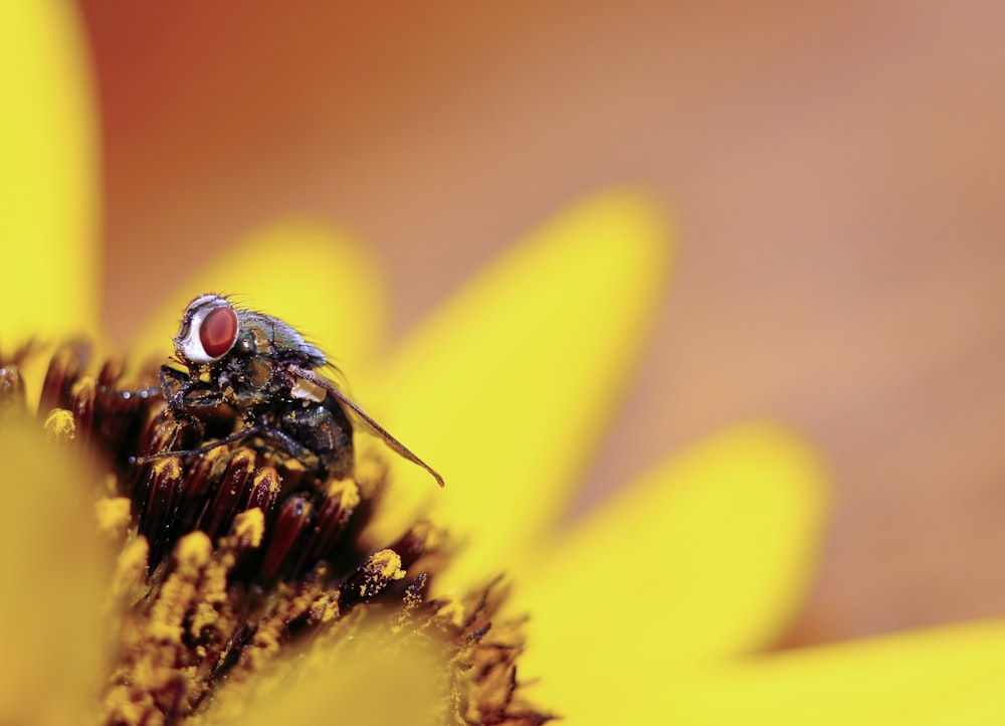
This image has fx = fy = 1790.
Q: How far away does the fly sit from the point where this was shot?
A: 4.1 centimetres
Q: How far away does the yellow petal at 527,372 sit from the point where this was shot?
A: 6.0 centimetres
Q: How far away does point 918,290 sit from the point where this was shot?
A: 6.8 centimetres
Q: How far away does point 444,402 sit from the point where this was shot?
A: 5.9 centimetres
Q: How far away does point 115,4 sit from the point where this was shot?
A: 7.2 centimetres
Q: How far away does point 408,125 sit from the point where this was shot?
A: 7.6 centimetres
